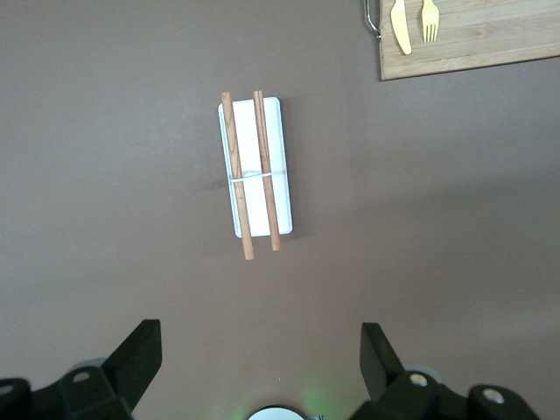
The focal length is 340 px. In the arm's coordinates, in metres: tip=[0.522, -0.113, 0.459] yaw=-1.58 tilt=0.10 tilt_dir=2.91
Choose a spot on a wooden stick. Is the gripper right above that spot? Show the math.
Wooden stick: at (226, 96)
Where the gripper would land: (282, 201)
Error right in the image ≈ -0.072 m
Error up in the image ≈ 0.165 m
Image right, in the arm's axes = (cos(yaw), sin(yaw)) = (cos(-1.58), sin(-1.58)) = (-0.009, -1.000)
Image up, in the arm's axes = (-sin(yaw), cos(yaw)) = (1.000, -0.009)
Move = error right * image right + error up * image up = -0.072 * (-0.009, -1.000) + 0.165 * (1.000, -0.009) = (0.166, 0.071) m
Target = tip + move = (0.522, -0.113) + (0.166, 0.071) = (0.688, -0.042) m
Distance to move = sqrt(0.166^2 + 0.071^2) = 0.181 m
Lined up (within 0.02 m)? 0.181 >= 0.02, so no
